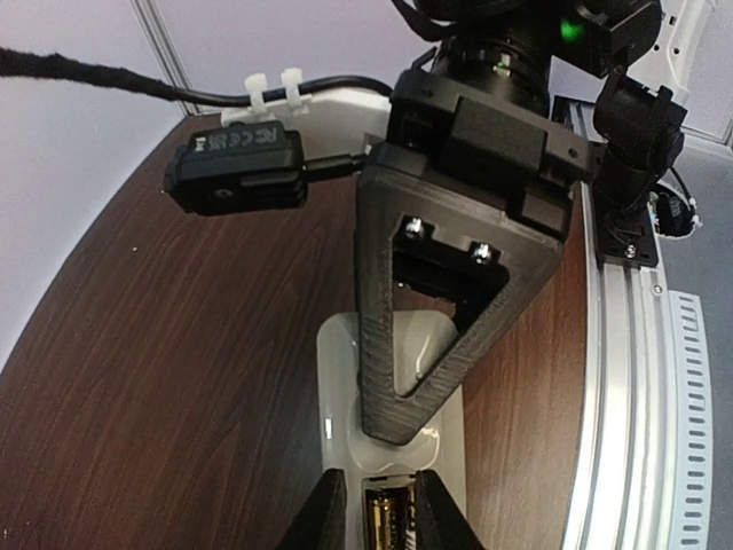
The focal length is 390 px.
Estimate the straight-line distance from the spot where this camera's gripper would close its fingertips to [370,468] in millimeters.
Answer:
19

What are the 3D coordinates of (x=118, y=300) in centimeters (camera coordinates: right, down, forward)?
(-31.7, 1.7, 40.2)

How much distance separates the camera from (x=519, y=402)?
27.6 centimetres

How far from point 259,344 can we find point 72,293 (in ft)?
1.10

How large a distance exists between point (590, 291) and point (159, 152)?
0.70 meters

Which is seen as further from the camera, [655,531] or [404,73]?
[655,531]

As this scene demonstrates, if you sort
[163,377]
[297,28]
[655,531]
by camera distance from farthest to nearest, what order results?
[297,28] → [163,377] → [655,531]

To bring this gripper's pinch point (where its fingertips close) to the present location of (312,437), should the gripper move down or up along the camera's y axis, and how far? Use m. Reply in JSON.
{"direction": "down", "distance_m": 0.065}

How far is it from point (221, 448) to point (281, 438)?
5.5 centimetres

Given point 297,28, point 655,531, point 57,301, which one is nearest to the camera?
point 655,531

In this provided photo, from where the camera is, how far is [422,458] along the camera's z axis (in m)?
0.12

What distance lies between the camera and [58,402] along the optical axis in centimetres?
33.0

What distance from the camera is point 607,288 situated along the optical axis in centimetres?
31.7

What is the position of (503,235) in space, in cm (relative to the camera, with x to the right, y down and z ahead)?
(3.7, -1.5, 10.9)

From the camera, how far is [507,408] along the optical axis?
274 millimetres

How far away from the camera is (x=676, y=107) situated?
0.24 metres

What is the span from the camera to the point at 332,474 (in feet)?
0.28

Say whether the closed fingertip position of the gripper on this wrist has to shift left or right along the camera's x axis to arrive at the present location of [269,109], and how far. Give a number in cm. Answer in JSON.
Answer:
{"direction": "left", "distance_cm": 4.0}

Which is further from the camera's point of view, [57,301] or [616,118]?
[57,301]

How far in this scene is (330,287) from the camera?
364 millimetres

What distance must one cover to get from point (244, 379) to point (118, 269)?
275mm

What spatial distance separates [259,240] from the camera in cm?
41.6

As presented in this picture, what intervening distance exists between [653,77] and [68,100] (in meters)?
0.78

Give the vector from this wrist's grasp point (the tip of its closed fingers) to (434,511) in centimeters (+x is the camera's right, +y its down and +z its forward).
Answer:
(1.1, -0.7, -2.3)

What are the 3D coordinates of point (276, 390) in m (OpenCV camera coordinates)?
(-0.084, 0.088, 0.311)

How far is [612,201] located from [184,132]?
0.69 meters

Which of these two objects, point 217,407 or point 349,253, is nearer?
point 217,407
